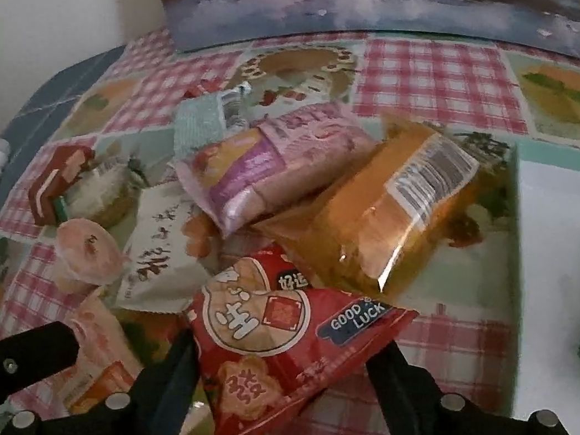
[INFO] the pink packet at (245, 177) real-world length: 0.094 m.
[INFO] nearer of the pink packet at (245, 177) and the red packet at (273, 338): The red packet.
